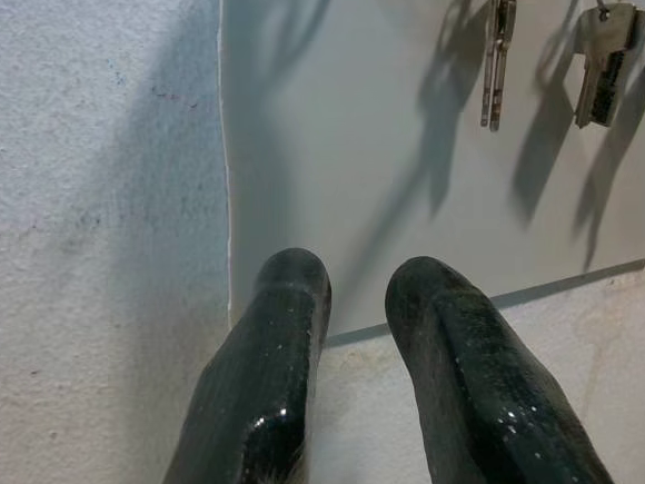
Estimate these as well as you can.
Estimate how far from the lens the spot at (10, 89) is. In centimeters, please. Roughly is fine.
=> 12
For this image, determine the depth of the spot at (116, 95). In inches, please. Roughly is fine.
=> 5
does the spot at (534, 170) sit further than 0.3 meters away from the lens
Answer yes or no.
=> no
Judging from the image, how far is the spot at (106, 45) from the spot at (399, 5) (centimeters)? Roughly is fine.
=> 10
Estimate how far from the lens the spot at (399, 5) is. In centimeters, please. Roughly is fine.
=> 15
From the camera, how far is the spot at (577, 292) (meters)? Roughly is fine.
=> 0.28
